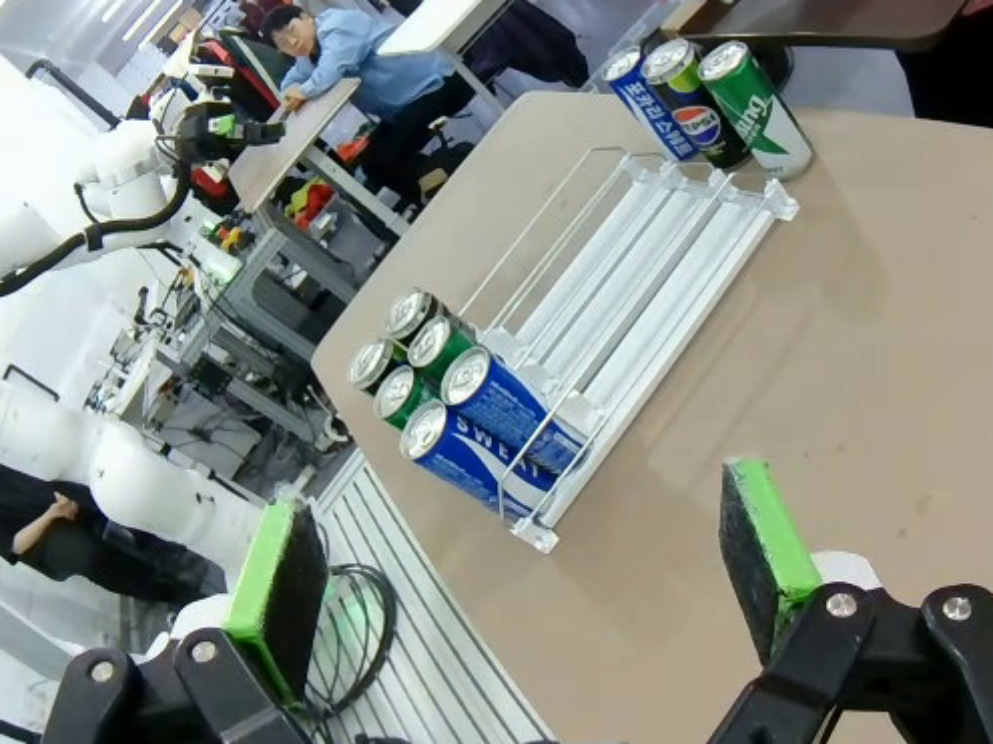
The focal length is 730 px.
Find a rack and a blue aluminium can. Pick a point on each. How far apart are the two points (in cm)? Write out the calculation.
Rack: at (614, 285), depth ~ 72.9 cm
Blue aluminium can: at (622, 75), depth ~ 72.5 cm
Difference in the image plane ~ 21.8 cm
Depth difference = 72.9 - 72.5 = 0.4 cm
Total distance = sqrt(difference in the image plane**2 + depth difference**2) = sqrt(21.8**2 + 0.4**2) = 21.8 cm
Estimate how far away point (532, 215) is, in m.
0.941
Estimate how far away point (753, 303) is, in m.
0.603
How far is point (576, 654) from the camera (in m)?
0.503
